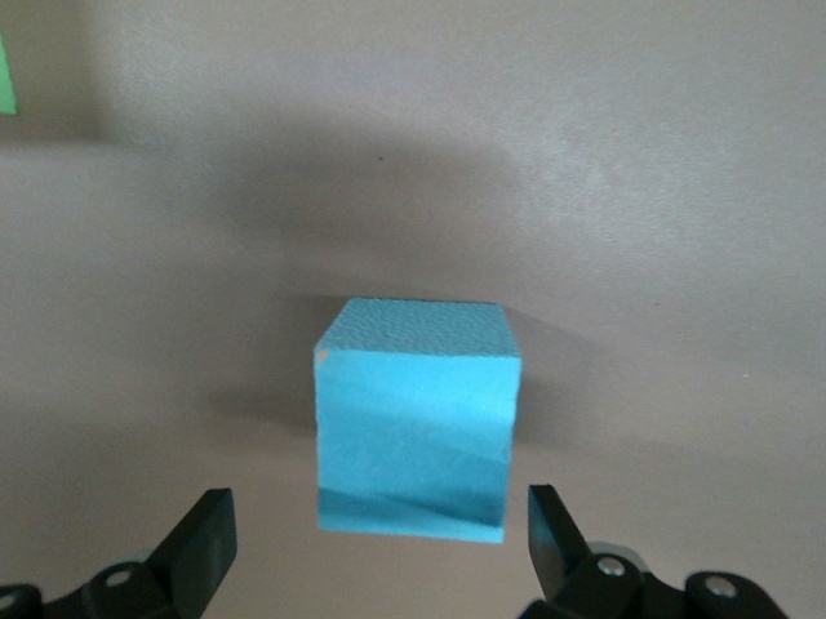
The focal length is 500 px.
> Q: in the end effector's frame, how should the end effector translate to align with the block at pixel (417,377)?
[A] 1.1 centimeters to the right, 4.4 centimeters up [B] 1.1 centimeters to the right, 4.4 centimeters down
[A]
